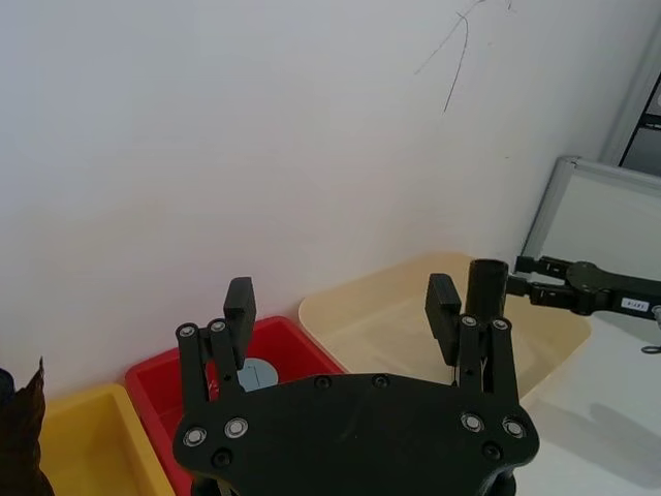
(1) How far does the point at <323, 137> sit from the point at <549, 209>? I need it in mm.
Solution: 622 mm.
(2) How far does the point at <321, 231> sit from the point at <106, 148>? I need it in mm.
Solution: 246 mm.
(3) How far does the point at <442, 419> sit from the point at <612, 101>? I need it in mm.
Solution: 1042 mm.
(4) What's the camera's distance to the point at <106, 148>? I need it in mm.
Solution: 299 mm.
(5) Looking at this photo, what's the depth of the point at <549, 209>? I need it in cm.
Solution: 84.1 cm.
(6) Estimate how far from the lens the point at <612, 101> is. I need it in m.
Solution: 0.878 m.
